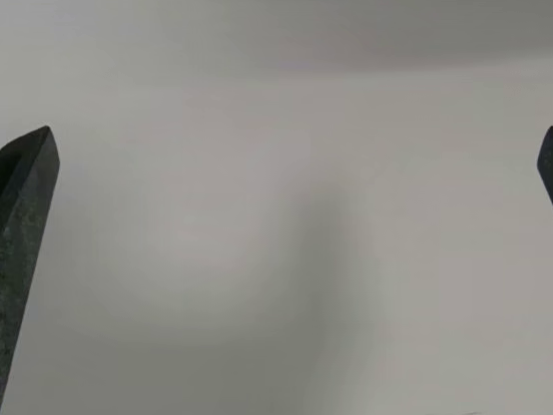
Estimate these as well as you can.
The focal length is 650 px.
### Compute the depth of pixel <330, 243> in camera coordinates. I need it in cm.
22.3 centimetres or so.

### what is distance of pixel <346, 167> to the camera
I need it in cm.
Depth: 23.2 centimetres.

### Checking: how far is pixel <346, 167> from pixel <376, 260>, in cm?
About 3.5 centimetres.

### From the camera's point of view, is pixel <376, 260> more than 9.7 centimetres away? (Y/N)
Y

